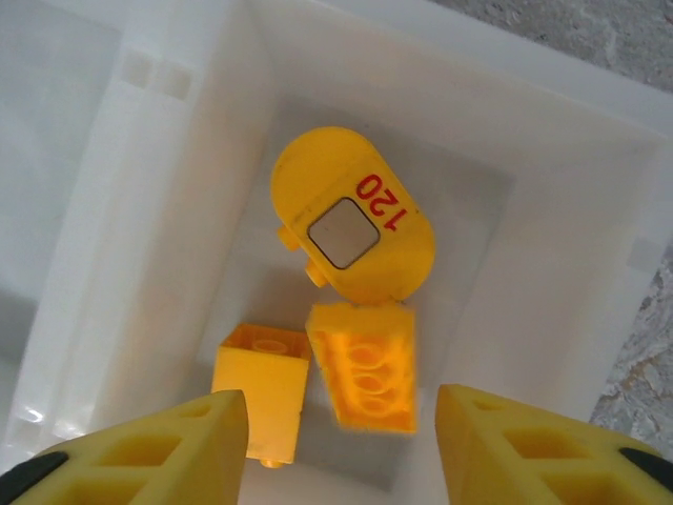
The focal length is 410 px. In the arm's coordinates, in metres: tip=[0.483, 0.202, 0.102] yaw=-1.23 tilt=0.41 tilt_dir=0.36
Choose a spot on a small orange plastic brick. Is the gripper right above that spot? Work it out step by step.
Small orange plastic brick: at (363, 344)
Going straight down, the gripper lands at: (342, 361)
Offset right in the image ≈ 0.006 m
Offset up in the image ≈ 0.006 m
Image right, in the arm's axes = (cos(yaw), sin(yaw)) = (cos(-1.23), sin(-1.23)) = (0.334, -0.942)
Image up, in the arm's axes = (-sin(yaw), cos(yaw)) = (0.942, 0.334)
Move = offset right * image right + offset up * image up = 0.006 * (0.334, -0.942) + 0.006 * (0.942, 0.334) = (0.008, -0.004) m
Goal = tip + move = (0.483, 0.202) + (0.008, -0.004) = (0.491, 0.198) m
Length of the move = sqrt(0.008^2 + (-0.004)^2) = 0.009 m
Lined up (within 0.02 m)? 0.009 < 0.02, so yes
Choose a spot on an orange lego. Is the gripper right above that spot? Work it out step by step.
Orange lego: at (263, 362)
Going straight down, the gripper lands at: (342, 361)
Offset right in the image ≈ -0.027 m
Offset up in the image ≈ -0.001 m
Image right, in the arm's axes = (cos(yaw), sin(yaw)) = (cos(-1.23), sin(-1.23)) = (0.334, -0.942)
Image up, in the arm's axes = (-sin(yaw), cos(yaw)) = (0.942, 0.334)
Move = offset right * image right + offset up * image up = -0.027 * (0.334, -0.942) + (-0.001) * (0.942, 0.334) = (-0.010, 0.025) m
Goal = tip + move = (0.483, 0.202) + (-0.010, 0.025) = (0.473, 0.227) m
Length of the move = sqrt((-0.010)^2 + 0.025^2) = 0.027 m
Lined up (within 0.02 m)? 0.027 >= 0.02, so no
